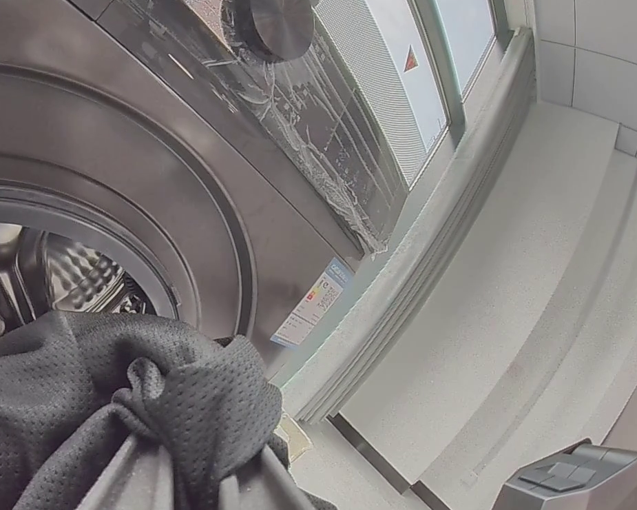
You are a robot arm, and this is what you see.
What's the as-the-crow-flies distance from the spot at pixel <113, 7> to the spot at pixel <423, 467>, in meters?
2.581 m.
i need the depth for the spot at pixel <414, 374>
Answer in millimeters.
2324 mm.
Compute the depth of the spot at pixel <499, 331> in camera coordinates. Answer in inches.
87.7 in.
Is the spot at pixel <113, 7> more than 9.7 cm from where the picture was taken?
Yes.
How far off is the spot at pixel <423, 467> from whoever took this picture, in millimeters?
2134 mm.
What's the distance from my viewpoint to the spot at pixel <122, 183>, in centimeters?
19.6 cm.
